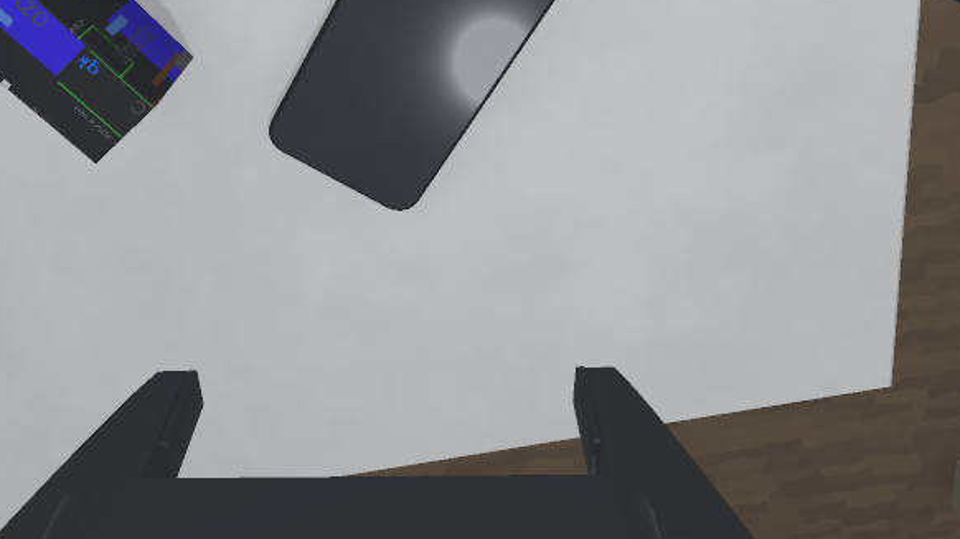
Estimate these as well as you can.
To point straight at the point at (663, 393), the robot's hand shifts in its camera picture down.
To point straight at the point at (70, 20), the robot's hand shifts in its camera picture up.
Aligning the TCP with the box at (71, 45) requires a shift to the left.
